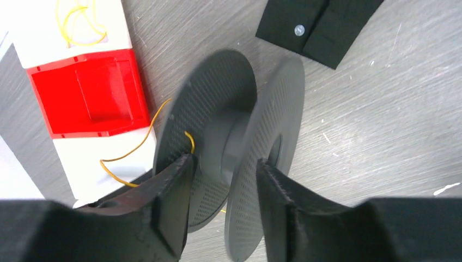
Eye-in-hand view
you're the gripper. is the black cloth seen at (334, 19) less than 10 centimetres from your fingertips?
Nope.
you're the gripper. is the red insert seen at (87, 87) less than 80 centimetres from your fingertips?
Yep.
